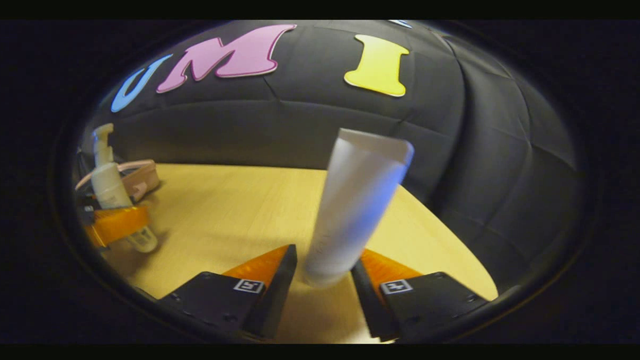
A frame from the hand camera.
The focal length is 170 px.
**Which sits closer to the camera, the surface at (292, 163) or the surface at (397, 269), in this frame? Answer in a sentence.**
It's the surface at (397, 269).

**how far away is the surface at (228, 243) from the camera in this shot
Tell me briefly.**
Somewhere near 17.3 cm.

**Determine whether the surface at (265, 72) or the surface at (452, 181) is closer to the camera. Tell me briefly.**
The surface at (265, 72), by the look of it.

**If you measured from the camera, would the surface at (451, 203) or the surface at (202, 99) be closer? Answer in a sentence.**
The surface at (202, 99) is closer.

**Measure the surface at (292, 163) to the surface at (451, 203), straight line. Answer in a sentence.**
They're about 56.3 cm apart.

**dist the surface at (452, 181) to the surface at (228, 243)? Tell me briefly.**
Roughly 65.8 cm.

